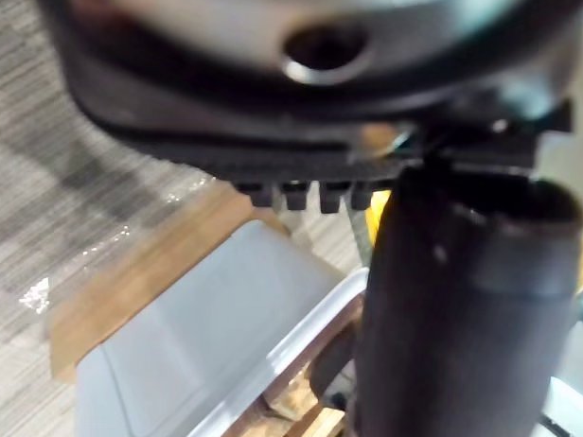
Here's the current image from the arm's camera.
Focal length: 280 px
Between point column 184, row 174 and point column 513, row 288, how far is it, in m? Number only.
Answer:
0.769
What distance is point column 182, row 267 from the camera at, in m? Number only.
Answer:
0.570
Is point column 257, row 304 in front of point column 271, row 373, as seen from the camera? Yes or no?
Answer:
no
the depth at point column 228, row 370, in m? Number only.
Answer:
0.388
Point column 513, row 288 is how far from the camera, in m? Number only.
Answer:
0.041
